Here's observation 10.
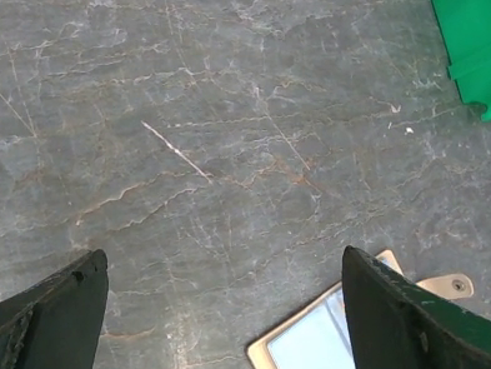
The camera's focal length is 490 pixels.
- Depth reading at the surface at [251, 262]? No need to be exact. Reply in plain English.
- 15 in, roughly.
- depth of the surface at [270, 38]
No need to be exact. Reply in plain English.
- It's about 17 in away.
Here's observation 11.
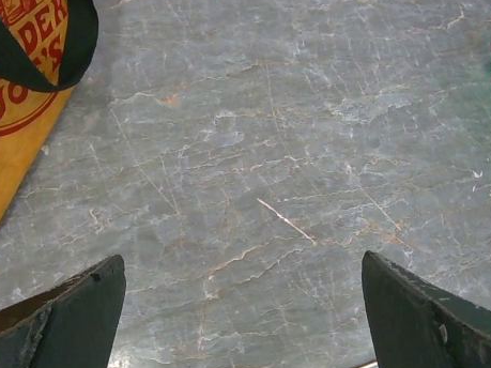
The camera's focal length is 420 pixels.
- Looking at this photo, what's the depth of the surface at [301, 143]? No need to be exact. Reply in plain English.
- 17 in.
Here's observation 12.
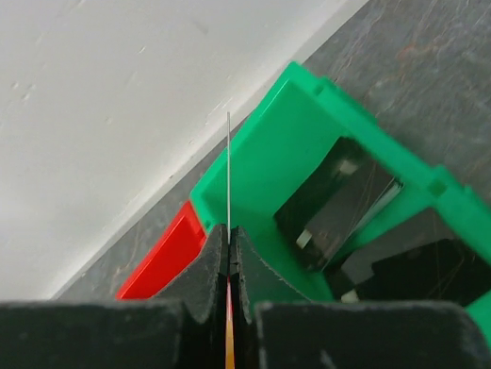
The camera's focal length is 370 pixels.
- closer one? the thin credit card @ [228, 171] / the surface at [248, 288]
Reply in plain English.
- It looks like the surface at [248, 288] is nearer.
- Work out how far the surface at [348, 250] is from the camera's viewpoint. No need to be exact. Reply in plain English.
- Somewhere near 10 in.
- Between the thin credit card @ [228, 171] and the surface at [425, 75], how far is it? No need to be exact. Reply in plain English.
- They're about 6 in apart.
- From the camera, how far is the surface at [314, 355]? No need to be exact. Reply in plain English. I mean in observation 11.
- 14 in from the camera.
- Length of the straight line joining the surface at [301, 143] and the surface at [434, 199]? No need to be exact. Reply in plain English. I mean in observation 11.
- Around 6 in.
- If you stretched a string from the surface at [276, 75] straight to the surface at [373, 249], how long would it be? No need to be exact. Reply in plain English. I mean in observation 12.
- 8 in
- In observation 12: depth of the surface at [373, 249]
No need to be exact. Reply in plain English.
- Close to 9 in.
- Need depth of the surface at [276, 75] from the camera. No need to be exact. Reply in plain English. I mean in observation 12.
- It's 15 in away.
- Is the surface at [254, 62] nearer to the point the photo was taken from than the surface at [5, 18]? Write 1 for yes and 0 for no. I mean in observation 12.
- 0
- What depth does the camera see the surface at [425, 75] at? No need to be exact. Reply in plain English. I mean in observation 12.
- That's 10 in.
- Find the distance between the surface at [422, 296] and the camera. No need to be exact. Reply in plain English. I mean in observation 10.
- I'd estimate 4 in.
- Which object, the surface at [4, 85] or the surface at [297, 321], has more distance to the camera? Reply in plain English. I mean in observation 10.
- The surface at [297, 321], it's more distant.
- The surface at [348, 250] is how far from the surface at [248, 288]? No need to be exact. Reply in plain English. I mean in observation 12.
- Close to 7 in.
